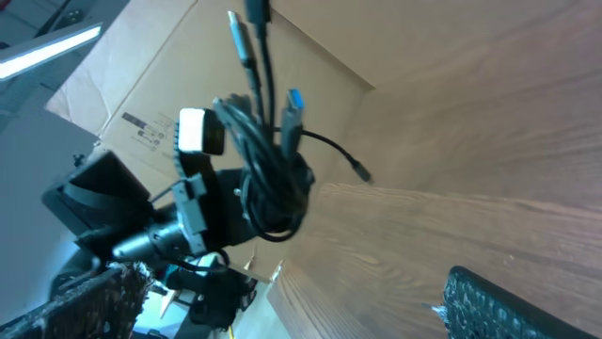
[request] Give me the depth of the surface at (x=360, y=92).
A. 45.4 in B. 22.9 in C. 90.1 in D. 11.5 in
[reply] A
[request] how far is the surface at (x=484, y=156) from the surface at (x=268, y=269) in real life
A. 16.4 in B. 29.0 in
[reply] B
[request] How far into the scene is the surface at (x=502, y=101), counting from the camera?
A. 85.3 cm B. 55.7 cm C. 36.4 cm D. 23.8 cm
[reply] B
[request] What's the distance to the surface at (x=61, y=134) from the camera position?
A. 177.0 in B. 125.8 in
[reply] B
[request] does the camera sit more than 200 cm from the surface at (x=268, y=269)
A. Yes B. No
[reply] B
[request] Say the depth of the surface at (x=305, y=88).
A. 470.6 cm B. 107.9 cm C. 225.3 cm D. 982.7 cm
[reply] B
